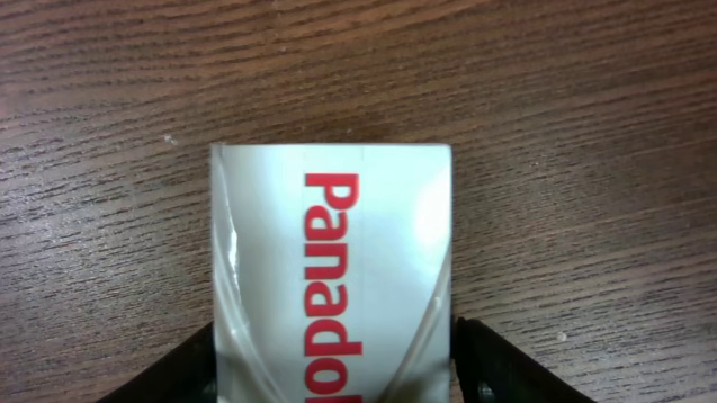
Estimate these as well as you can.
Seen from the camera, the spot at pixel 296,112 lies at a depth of 98 mm.
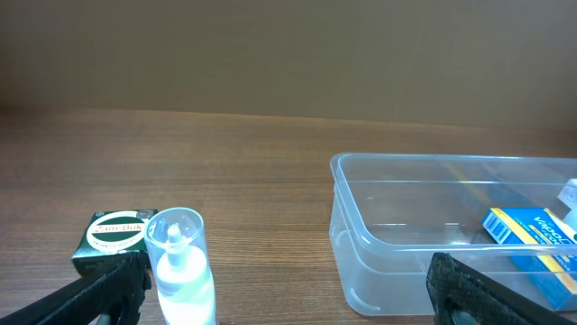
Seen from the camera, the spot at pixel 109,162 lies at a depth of 432 mm.
